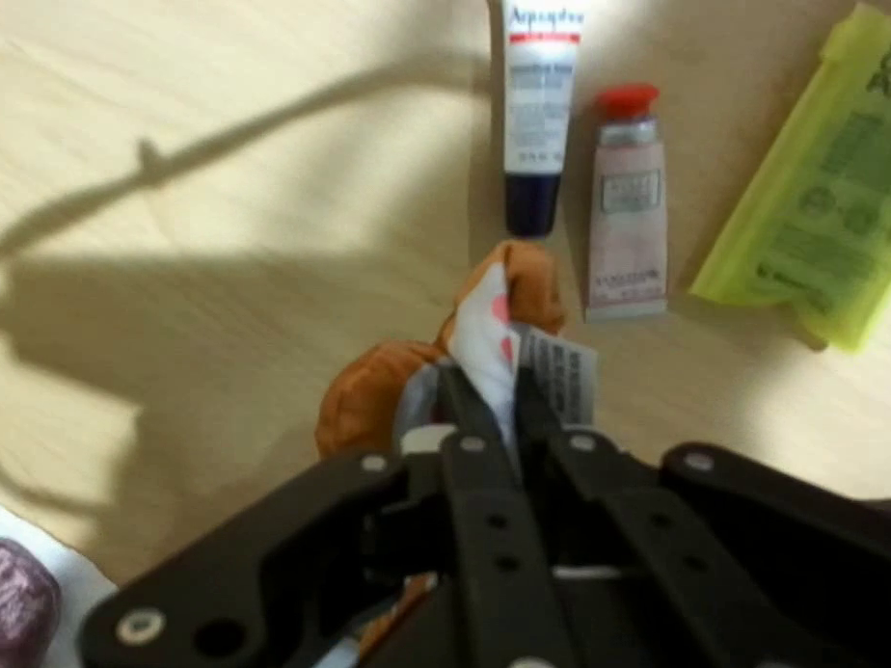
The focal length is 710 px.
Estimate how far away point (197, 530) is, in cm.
30.2
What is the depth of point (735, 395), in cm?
26.6
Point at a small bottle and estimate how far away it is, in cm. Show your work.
Location: (627, 287)
Edges: (625, 317), (638, 84)
Size in pixels = √((638 − 625)² + (317 − 84)²) = 233 px
Actual size ≈ 7.7 cm
Distance = focal length × actual size ÷ size in pixels = 710 × 7.7 ÷ 233 = 23.5 cm
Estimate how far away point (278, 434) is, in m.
0.285
